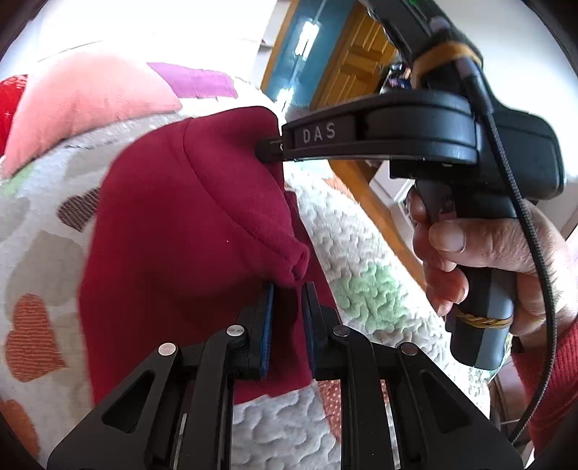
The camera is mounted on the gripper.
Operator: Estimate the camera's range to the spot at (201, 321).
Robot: Roughly 114mm
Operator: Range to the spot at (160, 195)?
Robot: Roughly 135mm
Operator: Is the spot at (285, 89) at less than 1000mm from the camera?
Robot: No
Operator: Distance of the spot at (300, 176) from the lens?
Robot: Roughly 309mm
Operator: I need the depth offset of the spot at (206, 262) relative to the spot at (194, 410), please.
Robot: Roughly 85mm
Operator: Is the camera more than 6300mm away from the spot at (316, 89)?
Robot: No
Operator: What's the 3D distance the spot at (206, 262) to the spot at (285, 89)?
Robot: Roughly 3077mm
